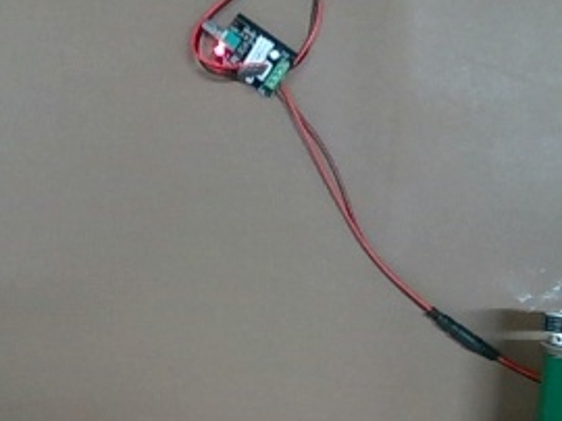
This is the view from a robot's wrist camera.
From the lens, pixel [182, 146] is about 22.2 in away.
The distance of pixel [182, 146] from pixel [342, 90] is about 4.6 in.
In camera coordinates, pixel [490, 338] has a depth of 23.1 in.
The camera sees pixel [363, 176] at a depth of 22.6 in.
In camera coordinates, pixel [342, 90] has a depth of 22.5 in.
